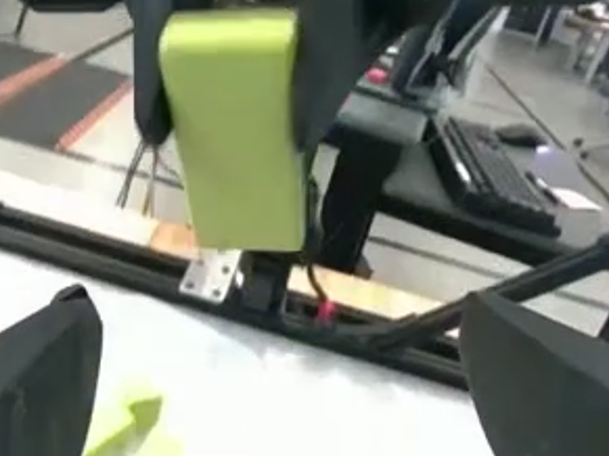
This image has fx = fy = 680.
Of the surface at x=59, y=333 and the surface at x=199, y=358, the more distant from the viewpoint is the surface at x=199, y=358.
The camera depth at the surface at x=132, y=254 is 76.6 cm.
The surface at x=162, y=252 lies at roughly 77.9 cm from the camera.
The distance from the surface at x=162, y=252 to the surface at x=132, y=254 is 3.4 cm.
The nearer to the camera, of the surface at x=407, y=398 and the surface at x=53, y=312, is the surface at x=53, y=312.
The photo places the surface at x=287, y=344 at a depth of 71.3 cm.
The real-world distance between the surface at x=59, y=333 and the surface at x=199, y=358 is approximately 58.2 cm.
Measured point to point, the surface at x=407, y=398 and the surface at x=53, y=312 are 63.2 cm apart.
